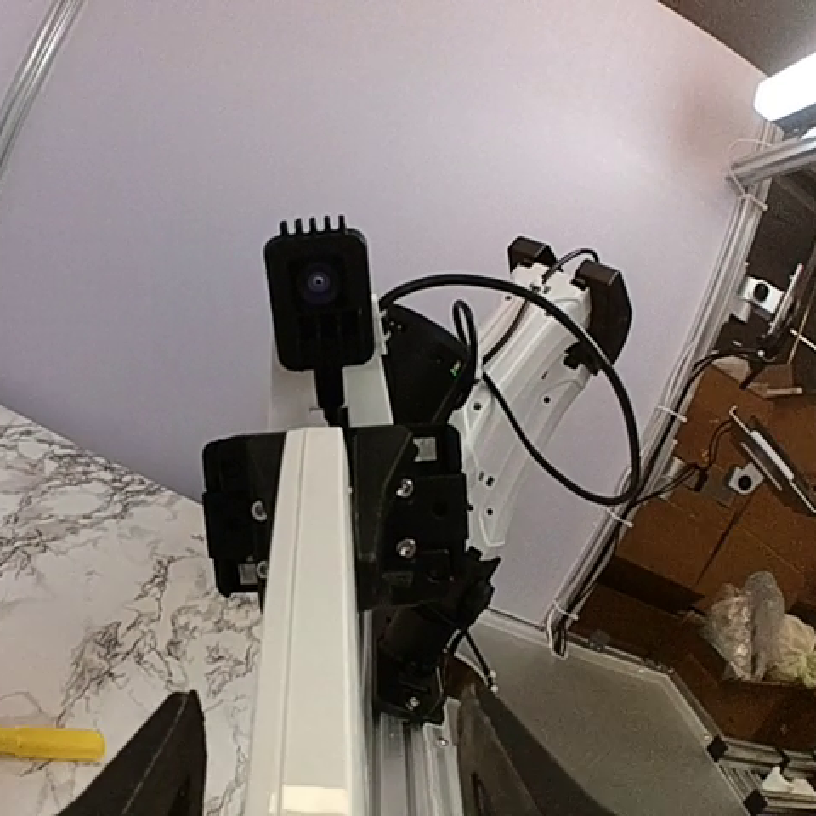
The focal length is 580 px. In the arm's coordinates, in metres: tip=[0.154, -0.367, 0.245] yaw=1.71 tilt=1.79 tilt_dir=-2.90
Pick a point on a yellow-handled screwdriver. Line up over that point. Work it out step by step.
Yellow-handled screwdriver: at (29, 743)
Going straight down, the gripper lands at: (331, 718)
Gap right in the image ≈ -0.097 m
Gap up in the image ≈ 0.145 m (measured parallel to the ground, though from here the point appears below the landing spot)
Image right, in the arm's axes = (cos(yaw), sin(yaw)) = (cos(1.71), sin(1.71)) = (-0.139, 0.990)
Image up, in the arm's axes = (-sin(yaw), cos(yaw)) = (-0.990, -0.139)
Move = gap right · image right + gap up · image up = -0.097 · (-0.139, 0.990) + 0.145 · (-0.990, -0.139) = (-0.130, -0.116) m
New position = tip + move = (0.154, -0.367) + (-0.130, -0.116) = (0.024, -0.483) m
Length of the move = √((-0.130)² + (-0.116)²) = 0.174 m
Lined up to begin with (within 0.02 m)? 0.174 ≥ 0.02, so no
